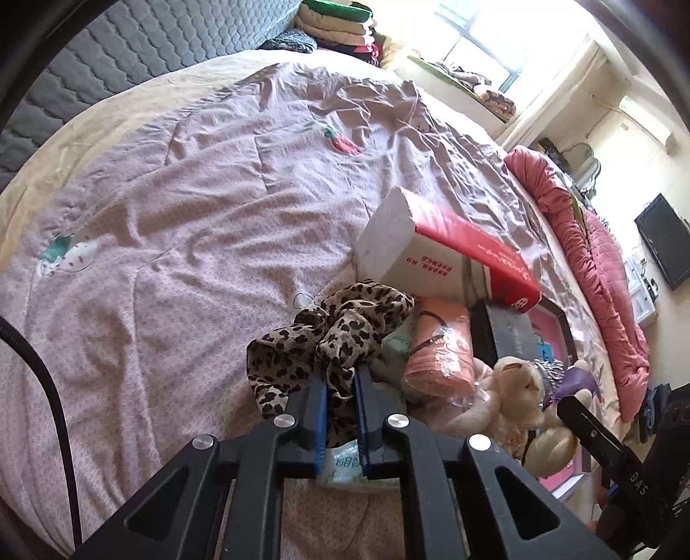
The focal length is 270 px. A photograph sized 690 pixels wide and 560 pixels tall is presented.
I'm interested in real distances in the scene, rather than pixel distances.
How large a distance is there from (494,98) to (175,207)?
10.532 feet

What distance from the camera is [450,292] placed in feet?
0.666

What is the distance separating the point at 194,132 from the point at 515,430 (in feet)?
1.338

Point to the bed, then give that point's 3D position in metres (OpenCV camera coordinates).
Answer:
(173, 194), at (-0.146, -0.092, 0.180)

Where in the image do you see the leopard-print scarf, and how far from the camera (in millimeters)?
(332, 332), 117 millimeters

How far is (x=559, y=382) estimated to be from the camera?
0.425 feet

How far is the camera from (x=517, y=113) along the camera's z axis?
1.908 meters

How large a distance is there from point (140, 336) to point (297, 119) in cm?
36.3

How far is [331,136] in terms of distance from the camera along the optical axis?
335 mm

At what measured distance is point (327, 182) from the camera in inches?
11.12

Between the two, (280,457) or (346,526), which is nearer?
(280,457)

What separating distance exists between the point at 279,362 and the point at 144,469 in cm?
10.6

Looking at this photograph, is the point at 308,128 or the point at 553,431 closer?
the point at 553,431

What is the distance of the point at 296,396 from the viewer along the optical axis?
92 millimetres

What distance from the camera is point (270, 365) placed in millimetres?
121

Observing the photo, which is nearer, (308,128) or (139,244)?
(139,244)

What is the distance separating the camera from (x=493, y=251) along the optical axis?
0.210 m

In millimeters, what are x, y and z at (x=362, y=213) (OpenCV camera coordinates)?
(22, -96, 278)

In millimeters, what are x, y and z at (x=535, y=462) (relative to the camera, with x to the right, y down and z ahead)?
(134, 112, 121)
